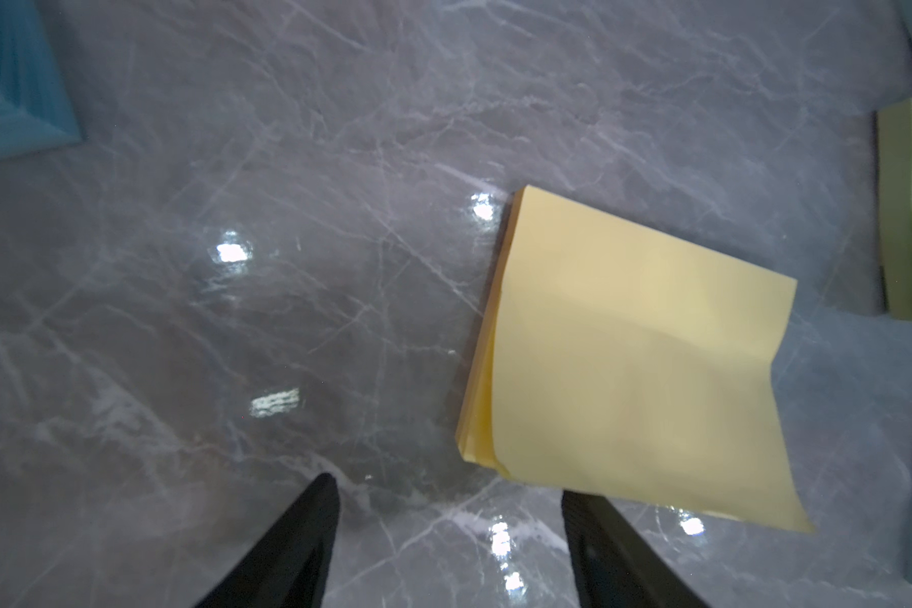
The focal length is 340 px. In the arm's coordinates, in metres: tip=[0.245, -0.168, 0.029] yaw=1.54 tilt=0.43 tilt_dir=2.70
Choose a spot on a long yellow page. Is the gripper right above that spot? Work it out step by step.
Long yellow page: at (637, 328)
Spot straight below the gripper: (443, 458)
Gap right in the picture ≈ 0.060 m
Gap up in the picture ≈ 0.041 m
Picture right, in the arm's axes = (cos(yaw), sin(yaw)) = (cos(1.54), sin(1.54)) = (0.031, 1.000)
Picture up, in the arm's axes = (-sin(yaw), cos(yaw)) = (-1.000, 0.031)
Move = gap right * picture right + gap up * picture up = 0.060 * (0.031, 1.000) + 0.041 * (-1.000, 0.031) = (-0.039, 0.061) m
Goal = tip + move = (0.245, -0.168) + (-0.039, 0.061) = (0.206, -0.107) m
Length of the move = sqrt((-0.039)^2 + 0.061^2) = 0.072 m
Lined up (within 0.02 m)? 0.072 >= 0.02, so no
